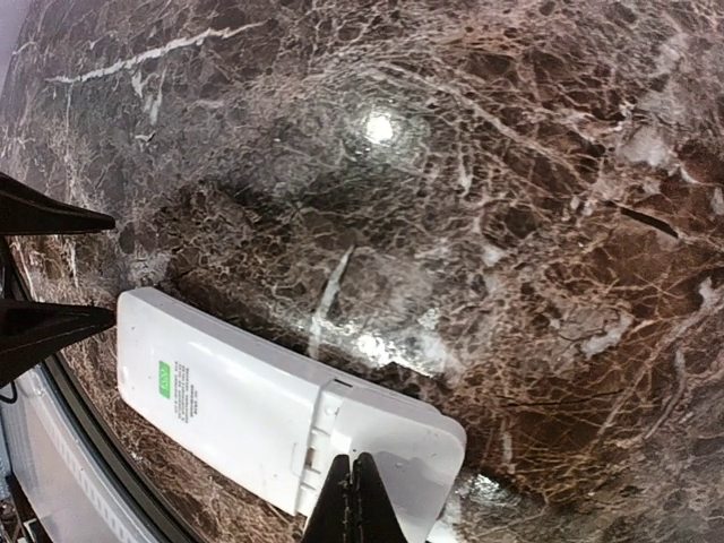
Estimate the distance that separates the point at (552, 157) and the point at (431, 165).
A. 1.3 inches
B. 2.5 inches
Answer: A
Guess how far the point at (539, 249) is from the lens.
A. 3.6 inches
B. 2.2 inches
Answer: A
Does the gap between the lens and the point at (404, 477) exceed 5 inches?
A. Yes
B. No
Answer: B
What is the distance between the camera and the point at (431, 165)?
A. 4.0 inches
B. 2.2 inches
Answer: A
